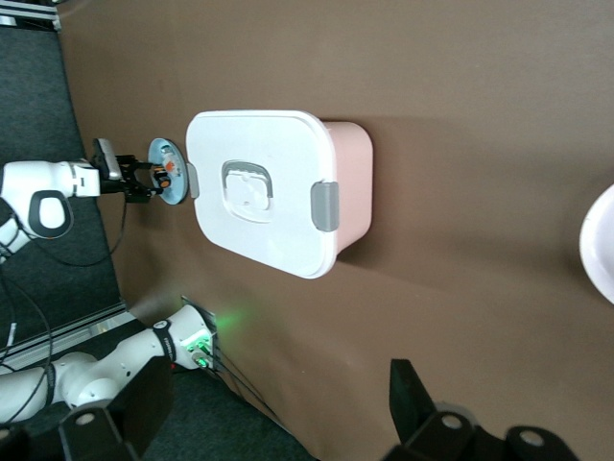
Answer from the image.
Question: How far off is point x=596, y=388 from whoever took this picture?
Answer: 46.6 cm

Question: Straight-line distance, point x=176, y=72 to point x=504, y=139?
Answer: 76.7 cm

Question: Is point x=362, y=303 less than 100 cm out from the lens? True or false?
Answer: true

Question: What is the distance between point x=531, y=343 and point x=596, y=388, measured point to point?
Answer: 8.4 cm

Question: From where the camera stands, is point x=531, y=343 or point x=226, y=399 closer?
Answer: point x=531, y=343

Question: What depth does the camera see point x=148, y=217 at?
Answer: 123.6 cm

